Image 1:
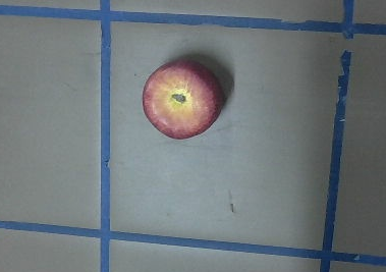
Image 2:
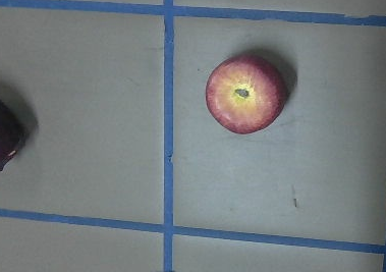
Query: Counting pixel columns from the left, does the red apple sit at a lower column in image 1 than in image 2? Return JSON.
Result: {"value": "yes"}
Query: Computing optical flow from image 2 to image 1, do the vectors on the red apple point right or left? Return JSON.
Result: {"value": "left"}
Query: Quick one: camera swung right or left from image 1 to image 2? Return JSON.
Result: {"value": "left"}
